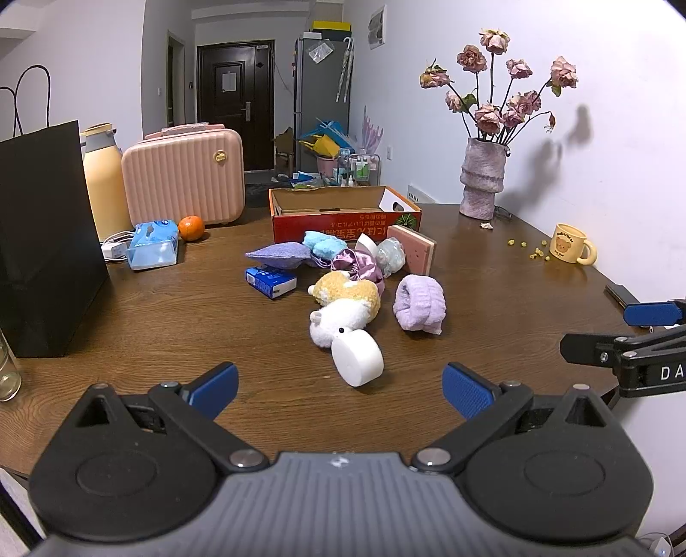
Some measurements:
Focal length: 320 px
(1) Compare the depth of the spot at (136, 286) and the spot at (132, 138); which is closer to the camera?
Solution: the spot at (136, 286)
(2) How far is the spot at (362, 37) from me, looking through this camera in meters? A rough figure will do.
Solution: 2.3 m
(3) How far do you reckon the spot at (362, 37) is from the spot at (225, 127) in meters? A rough figure will do.
Solution: 2.8 m
(4) Now find how far the spot at (142, 200) is from the spot at (434, 217). Answer in meters. A rough figure will do.
Solution: 0.8 m
(5) Which of the two, the spot at (225, 127) or the spot at (434, 217), is further from the camera?
Solution: the spot at (225, 127)
(6) Distance of the spot at (142, 200) from camera < 0.3 m? (Y/N)
Solution: N
